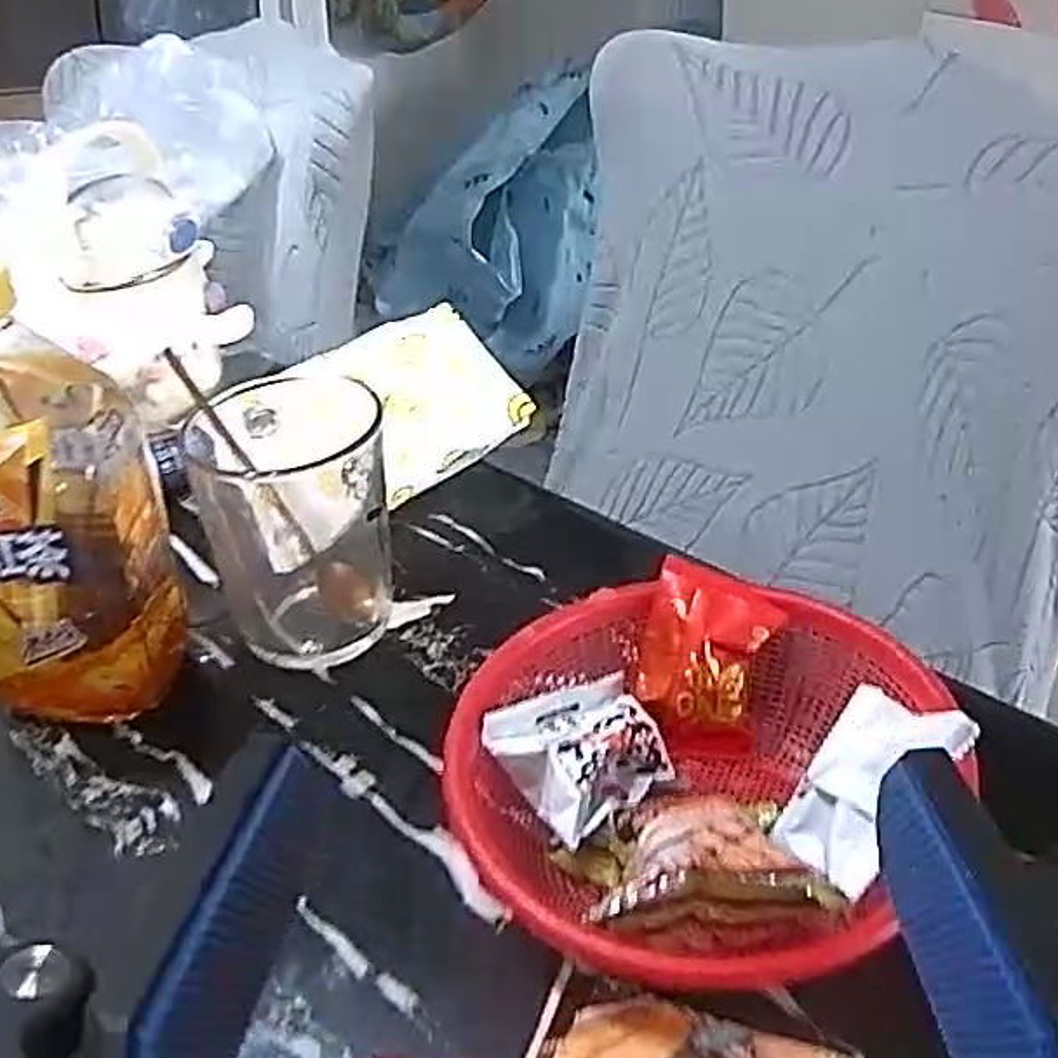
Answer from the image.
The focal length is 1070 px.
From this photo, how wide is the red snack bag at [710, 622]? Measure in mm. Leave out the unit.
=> 42
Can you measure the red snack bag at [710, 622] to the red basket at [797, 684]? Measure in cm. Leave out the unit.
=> 4.6
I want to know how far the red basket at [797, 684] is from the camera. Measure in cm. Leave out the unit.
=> 41.1
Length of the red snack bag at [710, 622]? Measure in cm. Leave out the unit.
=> 6.1
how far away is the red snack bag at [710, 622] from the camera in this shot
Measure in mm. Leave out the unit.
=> 401
